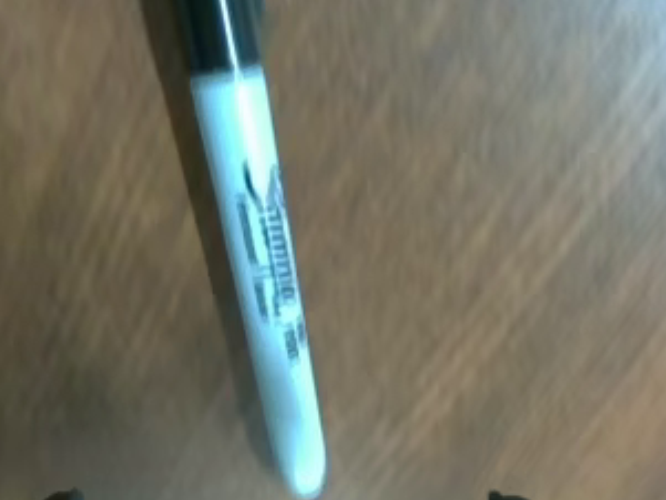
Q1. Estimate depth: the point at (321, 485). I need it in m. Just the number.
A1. 0.156

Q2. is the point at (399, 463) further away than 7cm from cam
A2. Yes.

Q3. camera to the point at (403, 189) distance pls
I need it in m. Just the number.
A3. 0.132

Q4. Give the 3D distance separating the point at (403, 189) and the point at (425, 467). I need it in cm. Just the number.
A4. 6.3

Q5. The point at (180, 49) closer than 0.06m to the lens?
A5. No.

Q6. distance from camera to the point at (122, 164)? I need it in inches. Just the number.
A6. 5.1

